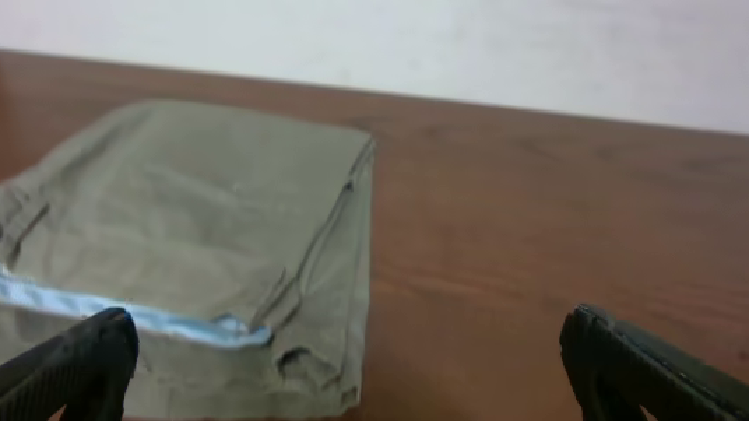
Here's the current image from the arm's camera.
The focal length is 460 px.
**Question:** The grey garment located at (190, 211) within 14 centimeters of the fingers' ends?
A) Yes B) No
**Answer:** B

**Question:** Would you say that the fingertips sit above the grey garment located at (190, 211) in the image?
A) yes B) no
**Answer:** B

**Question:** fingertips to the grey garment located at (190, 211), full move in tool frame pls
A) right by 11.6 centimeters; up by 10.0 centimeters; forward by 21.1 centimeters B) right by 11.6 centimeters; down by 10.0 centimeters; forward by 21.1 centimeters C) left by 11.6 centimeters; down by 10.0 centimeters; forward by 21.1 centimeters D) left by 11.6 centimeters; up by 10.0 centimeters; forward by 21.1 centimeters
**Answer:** C

